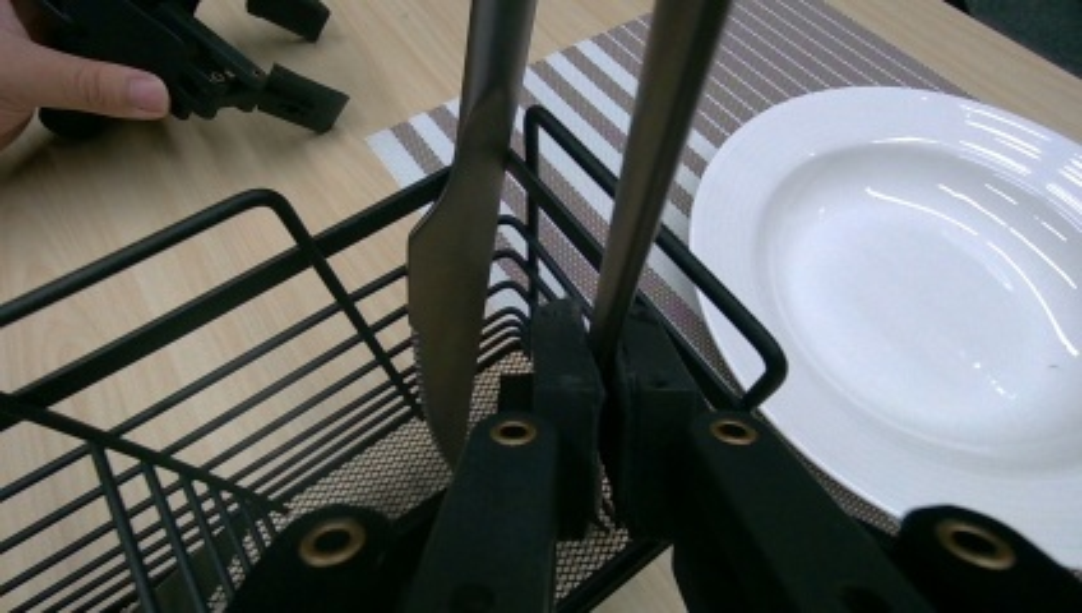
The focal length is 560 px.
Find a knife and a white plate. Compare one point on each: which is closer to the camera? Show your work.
Knife: pixel (452, 236), depth: about 12.2 cm
White plate: pixel (889, 210), depth: about 26.3 cm
Depths: 12.2 < 26.3
Closer to the camera: knife
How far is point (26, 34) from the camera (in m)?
0.231
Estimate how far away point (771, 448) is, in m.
0.067
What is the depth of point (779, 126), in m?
0.257
